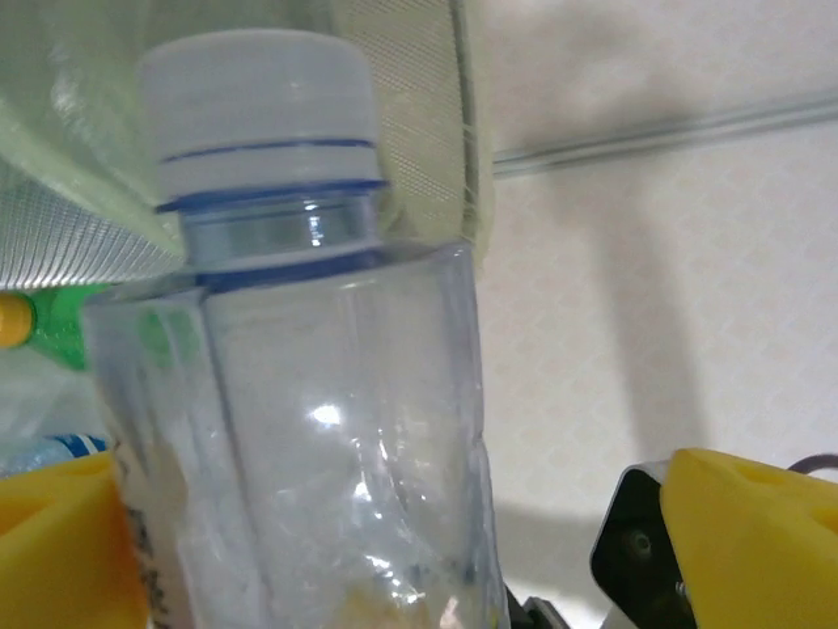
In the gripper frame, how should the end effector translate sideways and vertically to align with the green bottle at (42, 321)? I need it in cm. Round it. 22 cm left and 7 cm down.
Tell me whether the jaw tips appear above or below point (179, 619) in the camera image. Above.
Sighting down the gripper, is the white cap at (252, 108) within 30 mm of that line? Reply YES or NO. NO.
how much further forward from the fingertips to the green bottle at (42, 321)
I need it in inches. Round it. 7 in.
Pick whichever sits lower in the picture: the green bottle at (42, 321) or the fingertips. The fingertips.
